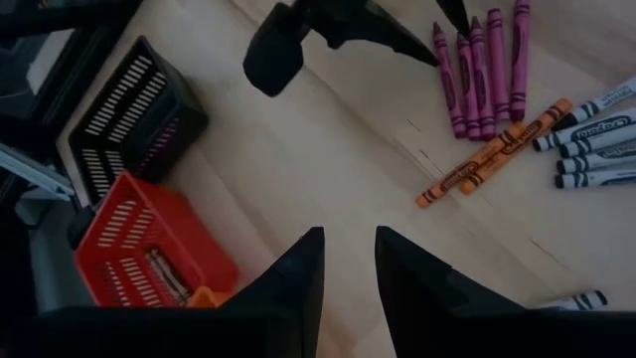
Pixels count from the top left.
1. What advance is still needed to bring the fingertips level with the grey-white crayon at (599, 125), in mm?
Roughly 92mm ahead of the tips.
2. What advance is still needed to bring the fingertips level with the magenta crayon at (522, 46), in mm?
Roughly 134mm ahead of the tips.
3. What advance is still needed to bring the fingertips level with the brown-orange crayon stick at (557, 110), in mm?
Roughly 106mm ahead of the tips.
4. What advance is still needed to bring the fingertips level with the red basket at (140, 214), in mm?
Roughly 209mm ahead of the tips.
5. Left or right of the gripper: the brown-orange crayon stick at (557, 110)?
Easy: right.
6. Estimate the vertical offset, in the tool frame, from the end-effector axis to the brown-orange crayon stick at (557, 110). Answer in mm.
The TCP, moving up or down in the gripper's own frame to center on the brown-orange crayon stick at (557, 110), needs to go 26mm up.
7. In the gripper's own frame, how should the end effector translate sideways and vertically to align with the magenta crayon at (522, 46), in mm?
The alignment correction needed for the magenta crayon at (522, 46) in the tool frame is 123mm right and 64mm up.
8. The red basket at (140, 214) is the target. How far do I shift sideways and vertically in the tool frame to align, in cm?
The in-plane displacement from the gripper axis to the red basket at (140, 214) amounts to 19.9cm left and 9.7cm down.
